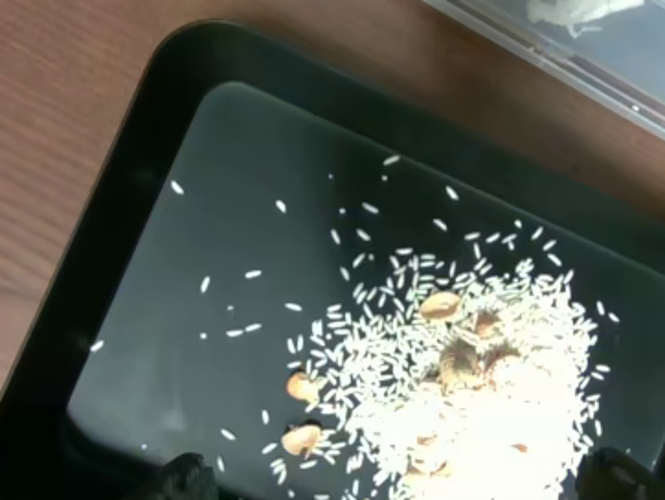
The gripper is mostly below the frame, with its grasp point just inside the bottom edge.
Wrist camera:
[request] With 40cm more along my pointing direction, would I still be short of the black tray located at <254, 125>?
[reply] no
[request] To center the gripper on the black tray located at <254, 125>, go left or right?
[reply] Left, no doubt.
